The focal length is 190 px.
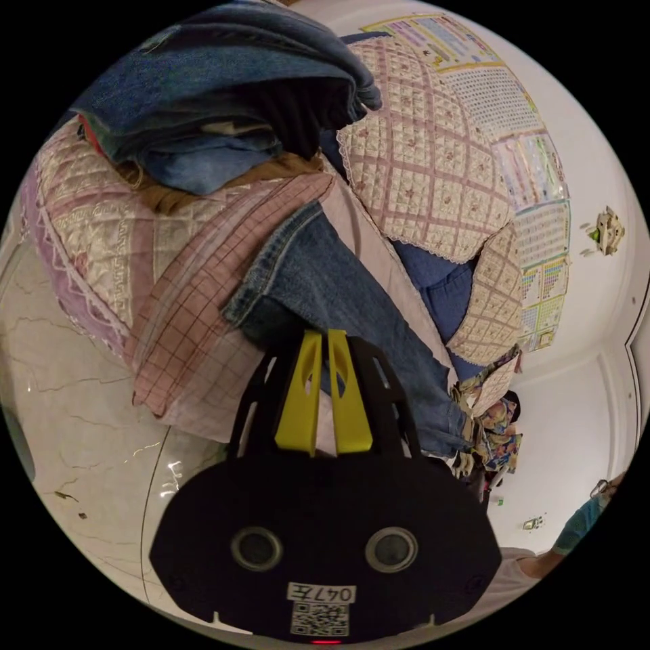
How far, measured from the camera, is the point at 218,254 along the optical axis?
0.612 feet

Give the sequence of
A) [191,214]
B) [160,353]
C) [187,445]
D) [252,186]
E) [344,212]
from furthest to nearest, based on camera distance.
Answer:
[187,445] → [344,212] → [252,186] → [191,214] → [160,353]

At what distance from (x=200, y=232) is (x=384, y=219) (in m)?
0.65

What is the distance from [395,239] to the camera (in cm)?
67.5

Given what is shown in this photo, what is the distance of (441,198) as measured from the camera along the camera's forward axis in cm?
54.8

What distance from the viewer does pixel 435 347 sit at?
35.65 inches

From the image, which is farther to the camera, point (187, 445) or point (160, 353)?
point (187, 445)

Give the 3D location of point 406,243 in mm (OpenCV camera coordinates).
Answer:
(331, -365, 702)

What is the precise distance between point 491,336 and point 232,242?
1.56m

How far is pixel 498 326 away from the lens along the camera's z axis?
3.341 ft

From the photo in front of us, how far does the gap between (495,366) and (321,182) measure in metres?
2.17

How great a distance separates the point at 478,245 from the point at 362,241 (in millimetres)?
725

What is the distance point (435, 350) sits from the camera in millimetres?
881

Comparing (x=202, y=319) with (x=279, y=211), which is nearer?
(x=202, y=319)

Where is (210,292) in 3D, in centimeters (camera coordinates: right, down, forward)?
(-12.1, -4.1, 17.6)

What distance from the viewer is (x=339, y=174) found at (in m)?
0.55

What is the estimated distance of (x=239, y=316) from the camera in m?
0.18

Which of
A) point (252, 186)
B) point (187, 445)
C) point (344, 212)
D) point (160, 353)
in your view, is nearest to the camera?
point (160, 353)

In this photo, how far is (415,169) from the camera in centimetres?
48.0

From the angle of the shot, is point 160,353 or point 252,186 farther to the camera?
point 252,186

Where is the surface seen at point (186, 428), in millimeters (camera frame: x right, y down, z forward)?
(-176, 121, 183)

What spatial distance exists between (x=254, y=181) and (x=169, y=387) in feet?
1.11

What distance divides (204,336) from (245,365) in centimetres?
5.4
